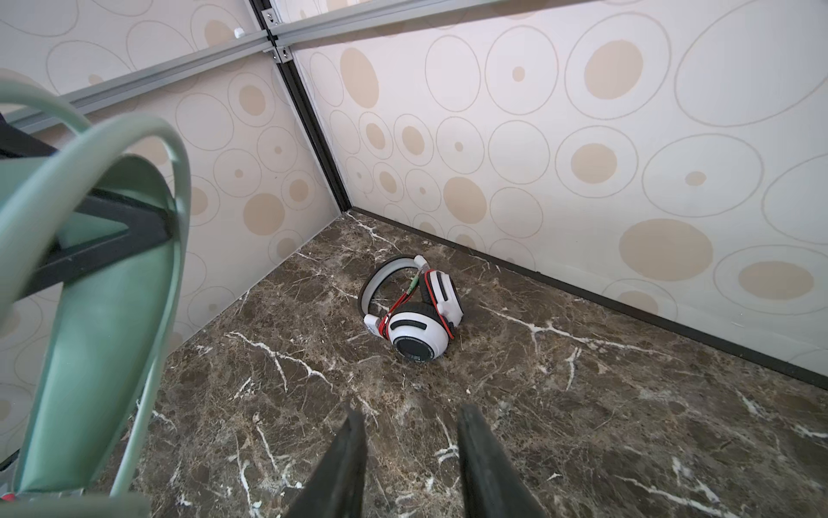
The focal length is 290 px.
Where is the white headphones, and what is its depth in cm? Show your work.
Location: (418, 326)
Endpoints: (388, 339), (438, 270)
Apparent size = sqrt((438 - 388)^2 + (339 - 270)^2) = 85 px
True size: about 13.0 cm
Depth = focal length * true size / apparent size = 290 * 13.0 / 85 = 44.4 cm
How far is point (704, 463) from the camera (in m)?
0.329
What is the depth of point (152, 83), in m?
0.512
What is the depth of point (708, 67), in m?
0.289
